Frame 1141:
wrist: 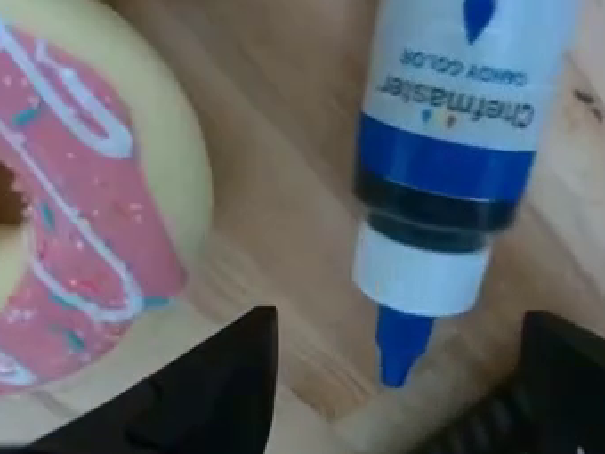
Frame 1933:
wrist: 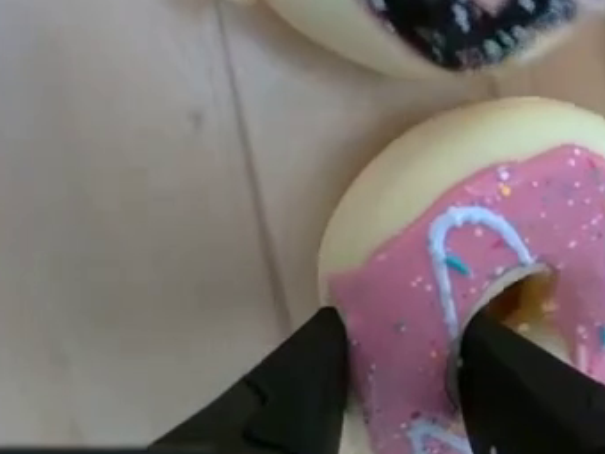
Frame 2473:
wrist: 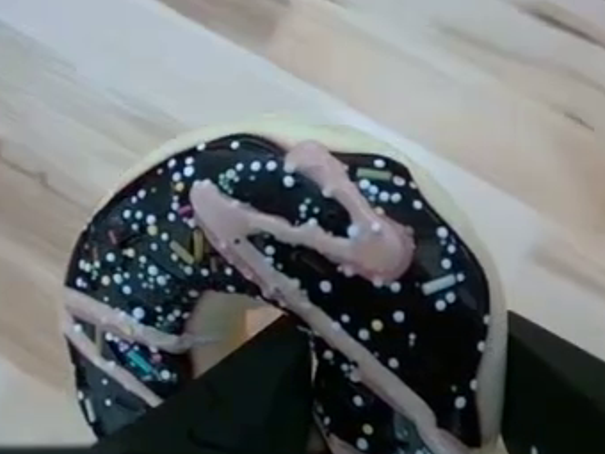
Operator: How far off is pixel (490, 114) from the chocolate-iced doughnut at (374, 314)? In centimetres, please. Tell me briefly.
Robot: approx 19.3 cm
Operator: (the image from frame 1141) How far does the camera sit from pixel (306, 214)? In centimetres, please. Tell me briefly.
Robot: Around 13.8 cm.
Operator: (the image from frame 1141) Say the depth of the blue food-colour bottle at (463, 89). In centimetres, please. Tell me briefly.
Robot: Roughly 9.5 cm from the viewpoint.
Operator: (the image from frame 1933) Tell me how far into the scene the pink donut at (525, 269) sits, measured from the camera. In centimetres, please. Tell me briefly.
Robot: 9.6 cm from the camera.
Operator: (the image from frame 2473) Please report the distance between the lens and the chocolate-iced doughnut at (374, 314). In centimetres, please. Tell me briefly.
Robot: Roughly 9.1 cm from the viewpoint.
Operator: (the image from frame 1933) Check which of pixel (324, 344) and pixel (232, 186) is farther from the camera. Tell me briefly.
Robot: Farther: pixel (232, 186)
